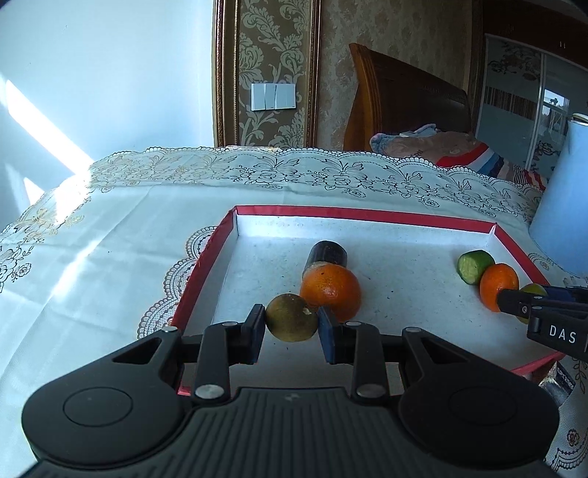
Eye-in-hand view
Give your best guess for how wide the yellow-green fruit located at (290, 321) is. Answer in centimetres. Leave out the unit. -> 2.4
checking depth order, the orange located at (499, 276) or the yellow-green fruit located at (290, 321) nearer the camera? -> yellow-green fruit
